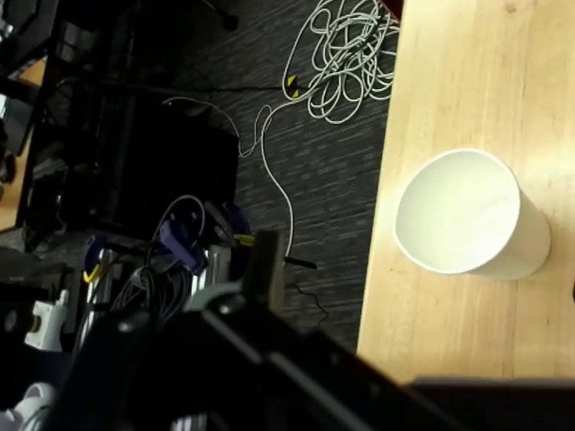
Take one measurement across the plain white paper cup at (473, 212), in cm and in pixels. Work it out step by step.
True size ≈ 9.3 cm
Opposite edges: (398, 206), (545, 219)
Size in the image = √((545 - 398)² + (219 - 206)²) = 148 px
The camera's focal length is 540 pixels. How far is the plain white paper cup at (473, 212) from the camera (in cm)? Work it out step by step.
Depth = focal length · true size / size in the image = 540 · 9.3 / 148 = 33.9 cm
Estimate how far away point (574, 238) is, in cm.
36.4
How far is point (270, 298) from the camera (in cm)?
12.3
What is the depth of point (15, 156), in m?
2.231
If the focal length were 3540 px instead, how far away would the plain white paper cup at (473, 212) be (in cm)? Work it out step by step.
Depth = focal length · true size / size in the image = 3540 · 9.3 / 148 = 222.4 cm
